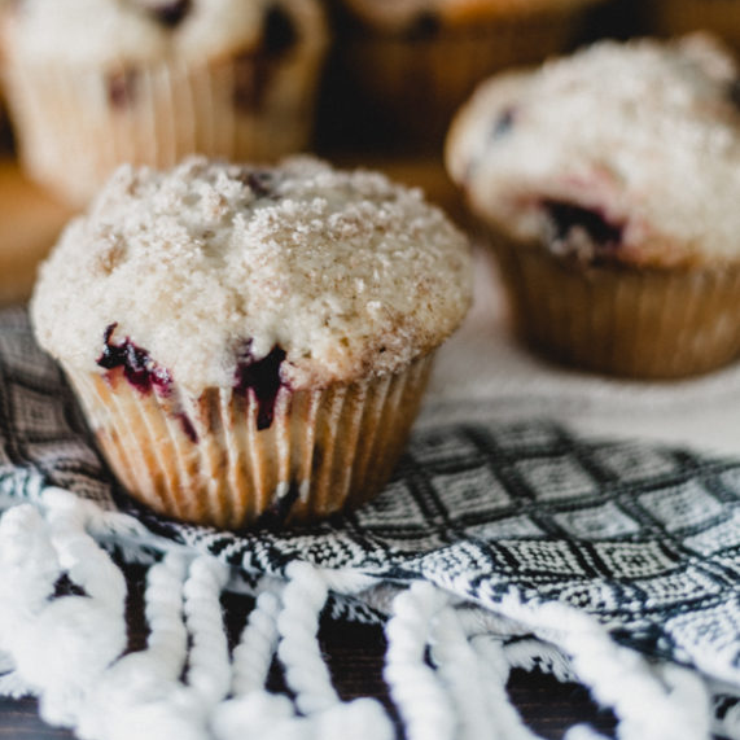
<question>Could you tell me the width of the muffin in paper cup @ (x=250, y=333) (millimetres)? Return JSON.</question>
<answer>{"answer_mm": 73}</answer>
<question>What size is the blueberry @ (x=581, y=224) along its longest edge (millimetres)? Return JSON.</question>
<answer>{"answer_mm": 17}</answer>
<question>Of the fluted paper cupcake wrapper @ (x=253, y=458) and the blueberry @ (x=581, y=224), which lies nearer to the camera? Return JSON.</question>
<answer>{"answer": "fluted paper cupcake wrapper"}</answer>
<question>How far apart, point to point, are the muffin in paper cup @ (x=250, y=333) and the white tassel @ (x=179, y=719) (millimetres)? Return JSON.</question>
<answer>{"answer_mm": 66}</answer>
